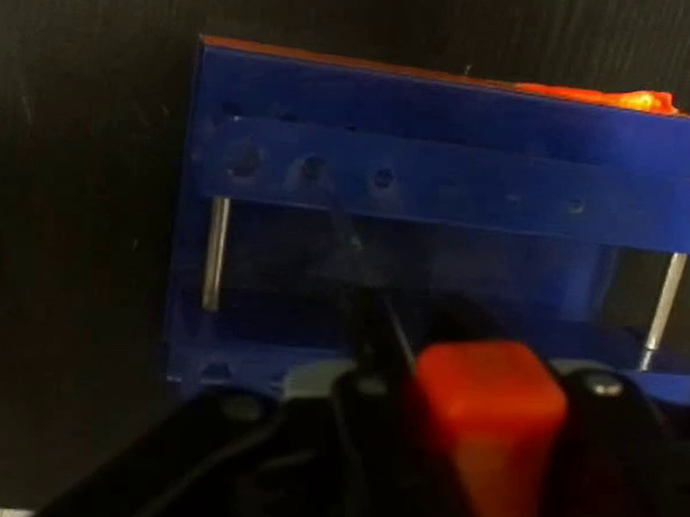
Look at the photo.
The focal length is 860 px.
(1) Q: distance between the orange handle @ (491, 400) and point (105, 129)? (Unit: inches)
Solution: 9.2
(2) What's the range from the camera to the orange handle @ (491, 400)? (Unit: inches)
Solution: 4.9
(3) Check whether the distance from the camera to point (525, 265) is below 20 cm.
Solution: nope
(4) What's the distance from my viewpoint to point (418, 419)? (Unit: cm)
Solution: 12.0
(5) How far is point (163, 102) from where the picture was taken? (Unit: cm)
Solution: 32.0
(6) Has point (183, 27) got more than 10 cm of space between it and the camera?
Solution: yep
